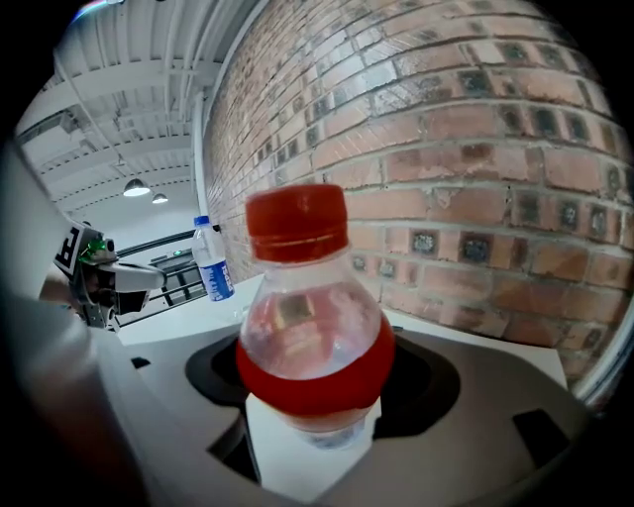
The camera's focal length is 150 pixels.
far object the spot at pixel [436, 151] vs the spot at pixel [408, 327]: the spot at pixel [408, 327]
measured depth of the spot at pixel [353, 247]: 318 millimeters
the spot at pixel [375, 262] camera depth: 287 millimeters
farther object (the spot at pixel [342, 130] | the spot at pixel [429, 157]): the spot at pixel [342, 130]
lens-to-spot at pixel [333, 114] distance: 256 millimeters
